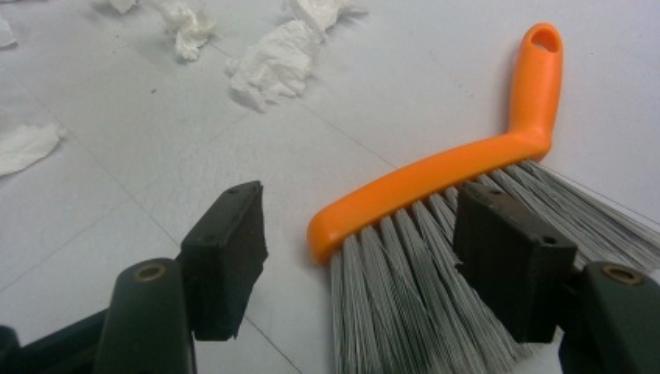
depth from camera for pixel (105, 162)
That's 15.8cm.
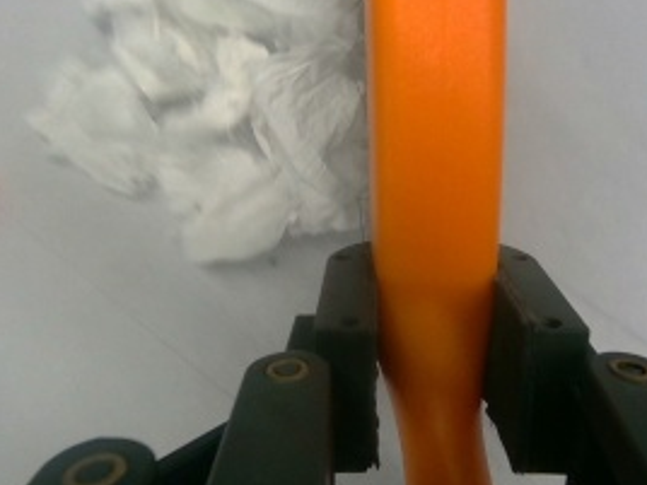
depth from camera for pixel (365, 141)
That's 16.8cm.
